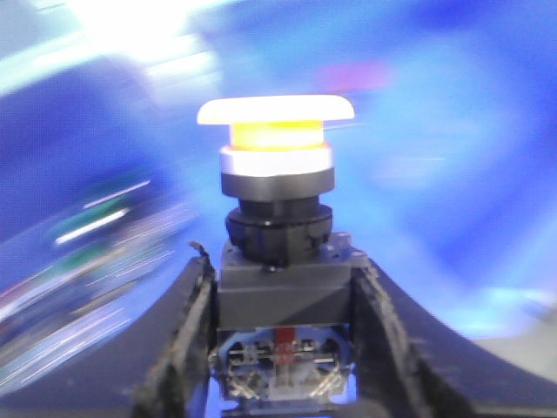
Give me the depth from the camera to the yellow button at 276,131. Maybe 10.8 cm.
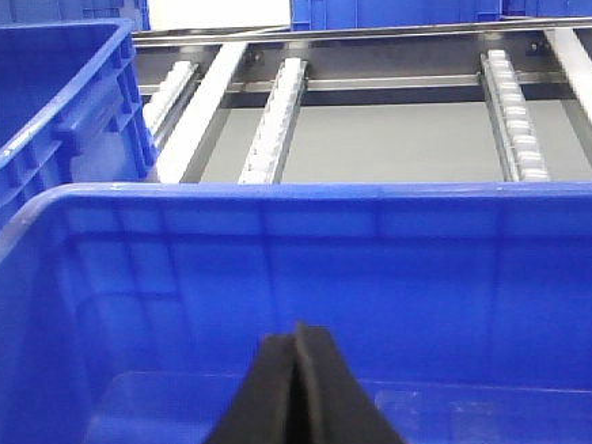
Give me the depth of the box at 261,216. Maybe 39.0 cm.
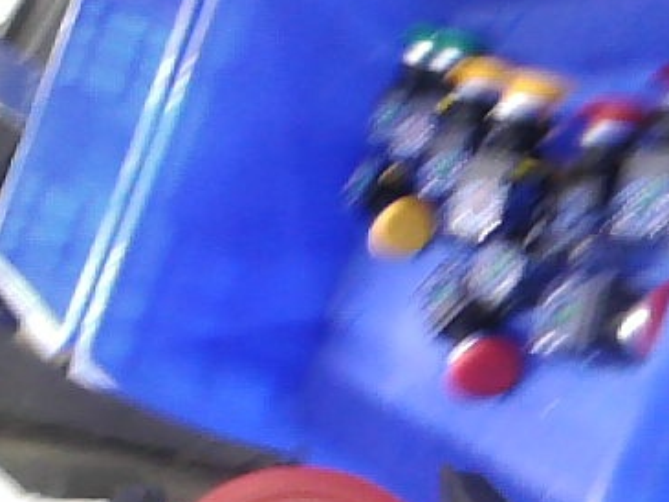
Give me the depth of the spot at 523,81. Maybe 46.4 cm.
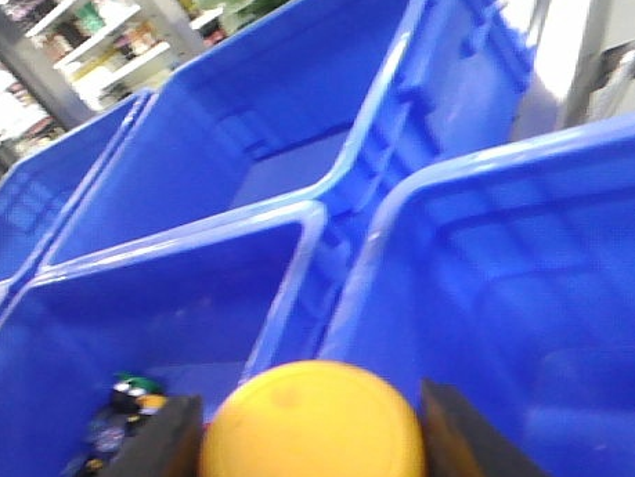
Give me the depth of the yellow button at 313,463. Maybe 9.7 cm.
